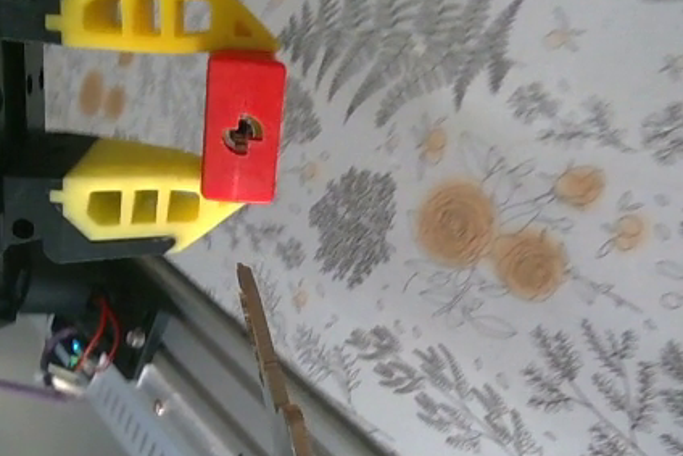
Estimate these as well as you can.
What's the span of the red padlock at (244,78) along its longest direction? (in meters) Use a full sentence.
The estimated length of the red padlock at (244,78) is 0.039 meters.

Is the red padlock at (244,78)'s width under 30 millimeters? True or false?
True.

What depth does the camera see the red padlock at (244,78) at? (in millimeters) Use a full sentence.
In this image, the depth of the red padlock at (244,78) is roughly 162 millimeters.

